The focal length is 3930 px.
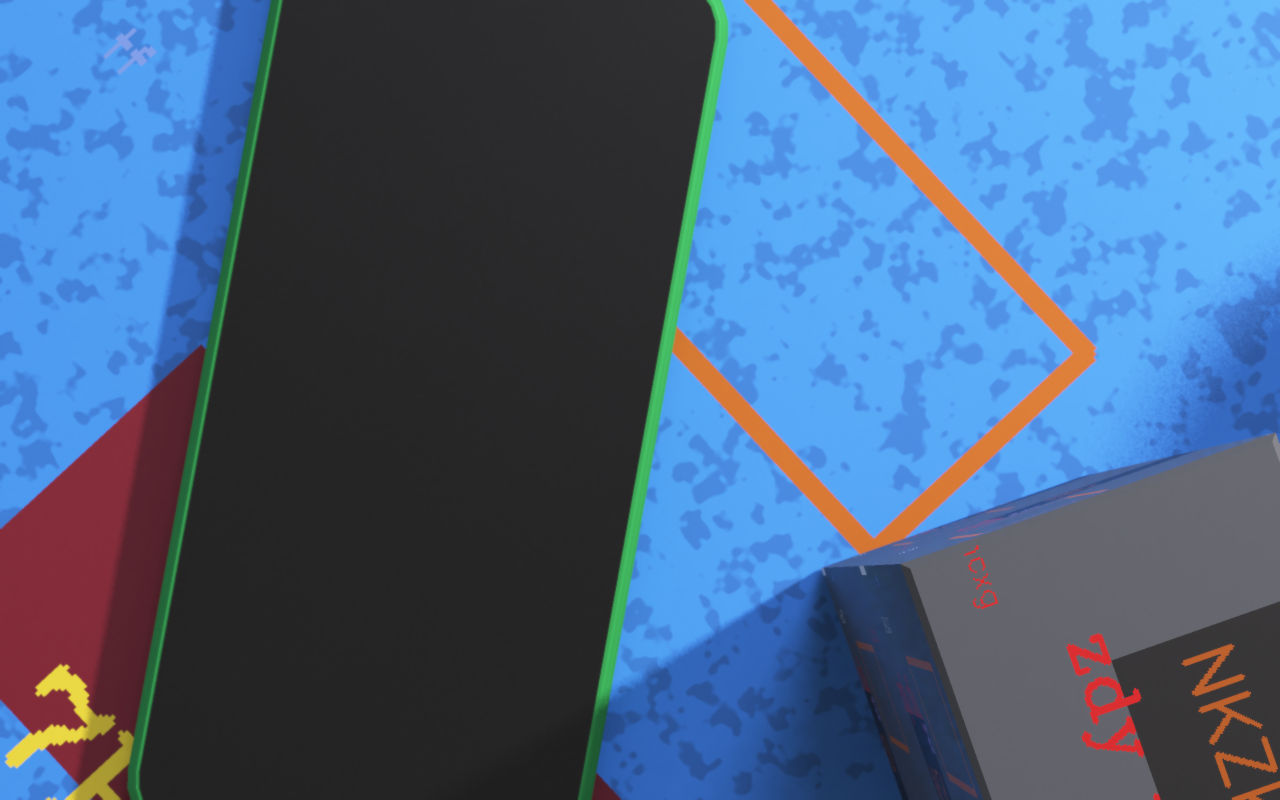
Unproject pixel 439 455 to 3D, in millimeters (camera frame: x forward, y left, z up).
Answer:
(600, 31, -8)

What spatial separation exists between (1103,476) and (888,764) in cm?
9.1

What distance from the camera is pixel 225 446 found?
60.0 cm

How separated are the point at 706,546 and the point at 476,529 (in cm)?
3.6

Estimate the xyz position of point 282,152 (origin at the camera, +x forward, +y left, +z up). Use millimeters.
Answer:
(602, 55, 38)

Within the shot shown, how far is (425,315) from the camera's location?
1.970 feet

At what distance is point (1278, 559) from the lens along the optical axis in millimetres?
419

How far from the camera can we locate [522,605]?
59.9cm

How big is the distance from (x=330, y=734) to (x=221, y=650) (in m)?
0.021

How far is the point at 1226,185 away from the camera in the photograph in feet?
2.000

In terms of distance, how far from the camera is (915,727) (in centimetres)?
50.0

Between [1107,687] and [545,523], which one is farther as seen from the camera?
[545,523]

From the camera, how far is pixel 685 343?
0.609 metres

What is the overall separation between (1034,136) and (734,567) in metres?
0.082

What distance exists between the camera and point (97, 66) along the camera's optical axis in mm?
611

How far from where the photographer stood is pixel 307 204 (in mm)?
601

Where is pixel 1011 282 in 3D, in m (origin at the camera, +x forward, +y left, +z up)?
(0.609, -0.058, 0.018)

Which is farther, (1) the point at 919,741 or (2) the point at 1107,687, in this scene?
(1) the point at 919,741

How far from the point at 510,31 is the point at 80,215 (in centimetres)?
7.3

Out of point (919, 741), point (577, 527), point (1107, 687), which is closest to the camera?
point (1107, 687)

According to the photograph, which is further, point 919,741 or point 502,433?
point 502,433

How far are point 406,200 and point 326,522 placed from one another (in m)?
0.051

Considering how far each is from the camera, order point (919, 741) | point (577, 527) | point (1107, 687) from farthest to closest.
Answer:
point (577, 527), point (919, 741), point (1107, 687)
